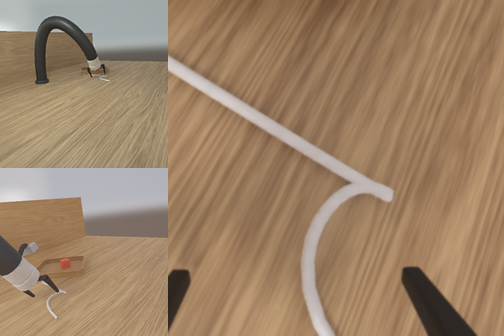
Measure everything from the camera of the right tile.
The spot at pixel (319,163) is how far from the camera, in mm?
roughly 161 mm
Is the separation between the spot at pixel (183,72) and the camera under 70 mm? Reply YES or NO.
NO
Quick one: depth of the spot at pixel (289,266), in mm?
roughly 145 mm
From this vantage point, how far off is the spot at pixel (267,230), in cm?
roughly 15 cm
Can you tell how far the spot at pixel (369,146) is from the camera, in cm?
roughly 17 cm
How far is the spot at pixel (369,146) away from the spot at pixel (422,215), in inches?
roughly 2 in
